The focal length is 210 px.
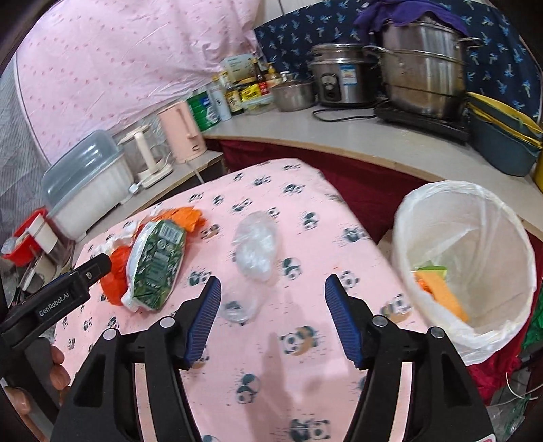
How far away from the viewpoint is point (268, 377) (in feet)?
0.537

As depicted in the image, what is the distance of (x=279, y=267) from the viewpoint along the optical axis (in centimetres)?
25.6

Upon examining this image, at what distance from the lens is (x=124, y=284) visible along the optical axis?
0.236m

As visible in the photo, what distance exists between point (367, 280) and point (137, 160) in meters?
0.891

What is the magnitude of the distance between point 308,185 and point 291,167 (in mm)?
90

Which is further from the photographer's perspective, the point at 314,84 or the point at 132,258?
the point at 314,84

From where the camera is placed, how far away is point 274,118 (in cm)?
72.2

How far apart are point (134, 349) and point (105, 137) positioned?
87.1cm

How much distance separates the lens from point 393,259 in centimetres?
22.2

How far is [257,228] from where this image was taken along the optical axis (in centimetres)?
25.0

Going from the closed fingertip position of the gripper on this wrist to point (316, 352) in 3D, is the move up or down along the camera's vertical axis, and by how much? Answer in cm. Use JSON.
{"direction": "down", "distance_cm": 7.9}

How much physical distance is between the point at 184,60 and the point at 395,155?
40.78 inches

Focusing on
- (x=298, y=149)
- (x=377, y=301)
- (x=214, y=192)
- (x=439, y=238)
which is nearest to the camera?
(x=377, y=301)

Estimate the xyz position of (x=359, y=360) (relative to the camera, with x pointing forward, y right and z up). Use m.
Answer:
(0.061, 0.031, -0.048)

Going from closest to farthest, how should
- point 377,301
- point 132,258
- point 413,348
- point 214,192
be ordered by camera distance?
point 413,348, point 377,301, point 132,258, point 214,192

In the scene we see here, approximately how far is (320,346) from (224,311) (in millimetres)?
116

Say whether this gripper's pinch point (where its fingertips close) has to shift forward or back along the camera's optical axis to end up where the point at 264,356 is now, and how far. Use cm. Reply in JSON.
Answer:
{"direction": "forward", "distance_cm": 5.1}

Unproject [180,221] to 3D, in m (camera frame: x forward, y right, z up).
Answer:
(0.317, -0.149, 0.011)

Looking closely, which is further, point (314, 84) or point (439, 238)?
point (314, 84)

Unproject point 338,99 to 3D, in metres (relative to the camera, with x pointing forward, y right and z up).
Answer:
(0.612, 0.231, 0.454)

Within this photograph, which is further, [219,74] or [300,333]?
[219,74]

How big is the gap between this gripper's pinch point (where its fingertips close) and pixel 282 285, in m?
0.112

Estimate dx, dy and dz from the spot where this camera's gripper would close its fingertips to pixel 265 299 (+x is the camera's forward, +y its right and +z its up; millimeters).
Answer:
(100, -9, -43)

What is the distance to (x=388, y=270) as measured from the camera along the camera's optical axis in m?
0.210

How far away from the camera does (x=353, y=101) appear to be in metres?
0.602

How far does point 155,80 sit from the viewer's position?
0.687m

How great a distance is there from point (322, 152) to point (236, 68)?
3.011ft
